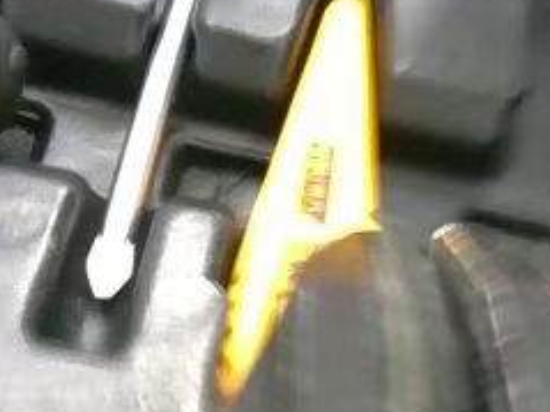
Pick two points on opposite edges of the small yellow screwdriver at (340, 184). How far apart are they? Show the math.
True size ≈ 1.3 cm
Edge pixels: (272, 160), (378, 198)
Size in pixels = √((378 − 272)² + (198 − 160)²) = 113 px
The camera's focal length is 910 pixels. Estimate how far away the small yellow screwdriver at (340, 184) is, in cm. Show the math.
Distance = focal length × true size ÷ size in pixels = 910 × 1.3 ÷ 113 = 10.5 cm
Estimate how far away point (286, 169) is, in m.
0.106
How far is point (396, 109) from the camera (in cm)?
11.6
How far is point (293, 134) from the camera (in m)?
0.109
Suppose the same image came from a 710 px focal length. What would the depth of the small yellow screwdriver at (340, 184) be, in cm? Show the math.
Distance = focal length × true size ÷ size in pixels = 710 × 1.3 ÷ 113 = 8.2 cm
